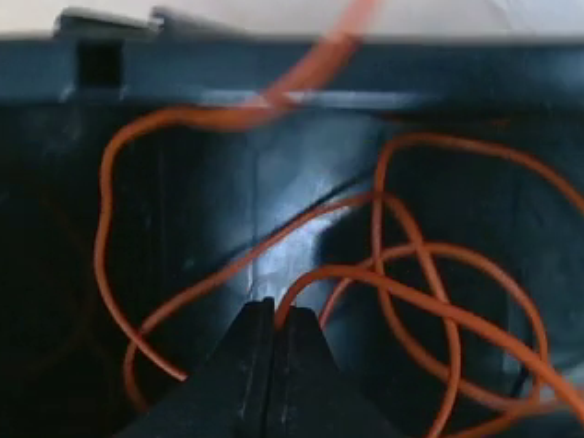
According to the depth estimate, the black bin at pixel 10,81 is 4 inches from the camera.
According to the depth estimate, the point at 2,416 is 5 inches from the camera.
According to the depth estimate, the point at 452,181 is 7 inches from the camera.
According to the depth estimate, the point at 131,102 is 4 inches from the camera.
